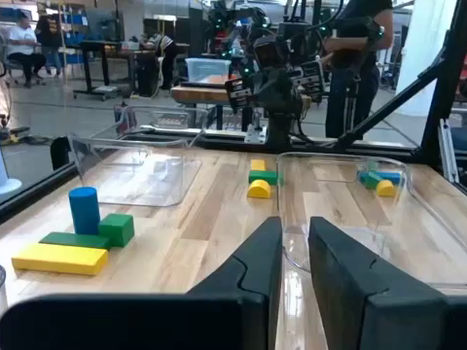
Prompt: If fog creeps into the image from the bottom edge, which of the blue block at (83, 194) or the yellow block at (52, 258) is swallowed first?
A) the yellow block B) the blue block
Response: A

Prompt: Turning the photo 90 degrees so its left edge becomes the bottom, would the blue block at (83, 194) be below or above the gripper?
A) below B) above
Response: A

